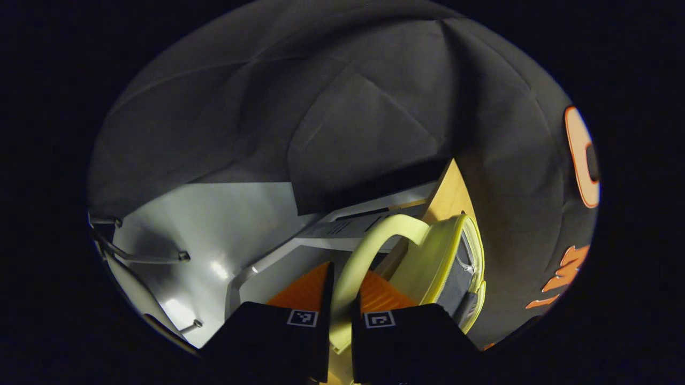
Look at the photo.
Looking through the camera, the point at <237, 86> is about 24.7 centimeters away.
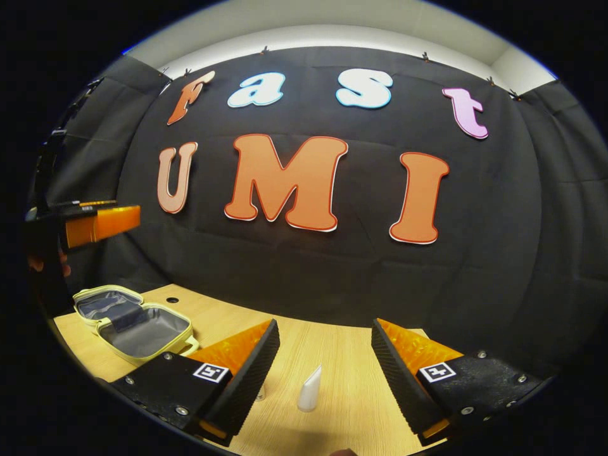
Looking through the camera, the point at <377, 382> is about 33.6 centimeters away.
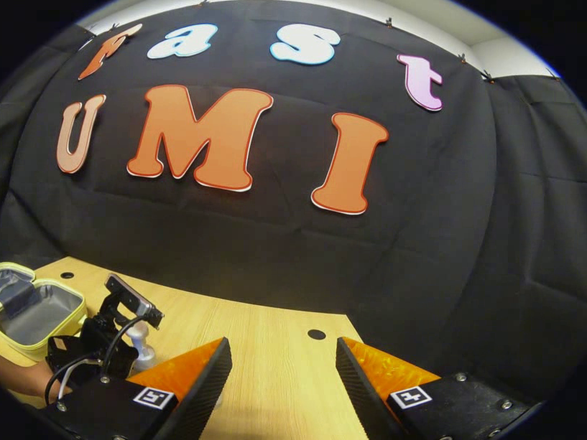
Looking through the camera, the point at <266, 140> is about 53.5 centimeters away.
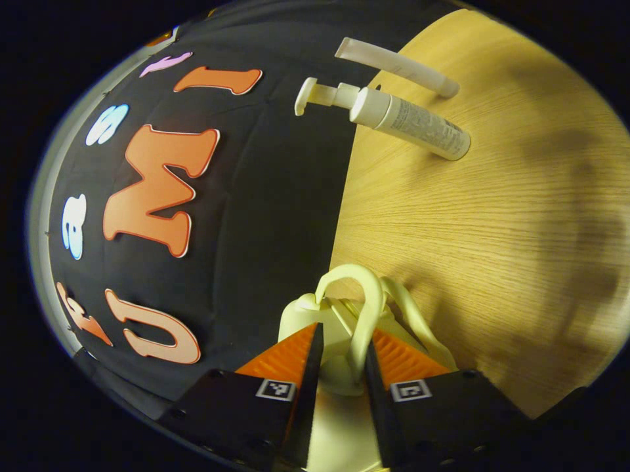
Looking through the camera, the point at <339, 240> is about 59.2 centimeters away.
